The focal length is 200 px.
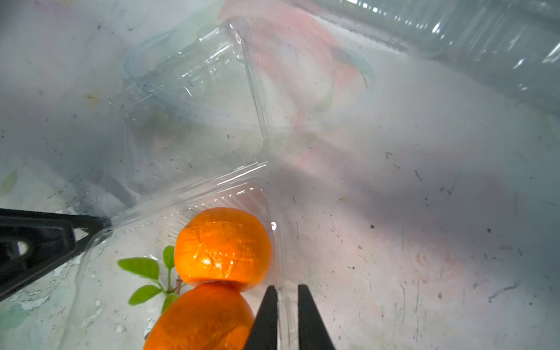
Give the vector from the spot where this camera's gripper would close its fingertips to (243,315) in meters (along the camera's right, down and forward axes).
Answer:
(-0.022, 0.020, 0.016)

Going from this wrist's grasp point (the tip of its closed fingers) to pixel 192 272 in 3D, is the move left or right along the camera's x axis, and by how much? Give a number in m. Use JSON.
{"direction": "left", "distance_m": 0.056}

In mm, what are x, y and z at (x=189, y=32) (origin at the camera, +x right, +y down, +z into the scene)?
(-105, -157, 223)

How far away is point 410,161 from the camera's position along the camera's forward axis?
18.1 centimetres

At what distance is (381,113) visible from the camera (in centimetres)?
18.9

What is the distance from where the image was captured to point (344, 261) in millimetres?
178

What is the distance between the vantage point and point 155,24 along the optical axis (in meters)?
0.229

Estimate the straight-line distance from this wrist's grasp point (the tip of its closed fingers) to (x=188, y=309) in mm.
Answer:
54

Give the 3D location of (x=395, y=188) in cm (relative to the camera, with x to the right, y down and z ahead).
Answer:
(10.3, 0.6, 18.0)

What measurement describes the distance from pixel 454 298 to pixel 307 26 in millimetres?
274

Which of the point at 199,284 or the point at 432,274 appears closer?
the point at 199,284

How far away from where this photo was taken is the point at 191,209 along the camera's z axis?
20.0 cm

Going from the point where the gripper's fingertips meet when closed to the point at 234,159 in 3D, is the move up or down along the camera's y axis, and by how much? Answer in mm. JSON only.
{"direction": "up", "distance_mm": 70}

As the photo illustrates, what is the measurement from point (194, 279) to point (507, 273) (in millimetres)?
245

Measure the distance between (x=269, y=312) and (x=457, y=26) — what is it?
27.8 centimetres

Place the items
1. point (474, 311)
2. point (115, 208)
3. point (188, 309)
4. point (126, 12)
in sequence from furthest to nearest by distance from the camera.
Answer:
point (126, 12)
point (115, 208)
point (474, 311)
point (188, 309)

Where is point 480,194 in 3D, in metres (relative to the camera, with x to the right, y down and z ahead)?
(0.172, 0.011, 0.171)

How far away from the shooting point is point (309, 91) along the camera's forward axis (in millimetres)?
199

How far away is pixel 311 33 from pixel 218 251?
21.4 centimetres

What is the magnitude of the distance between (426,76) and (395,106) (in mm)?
40

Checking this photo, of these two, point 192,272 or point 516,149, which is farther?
point 516,149

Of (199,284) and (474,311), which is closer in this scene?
(199,284)

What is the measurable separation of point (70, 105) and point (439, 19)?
1.338 ft

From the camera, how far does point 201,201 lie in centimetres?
20.0

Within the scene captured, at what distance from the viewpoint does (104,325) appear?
0.646 feet

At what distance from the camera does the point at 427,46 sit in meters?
0.191

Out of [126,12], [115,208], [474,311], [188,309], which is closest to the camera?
[188,309]
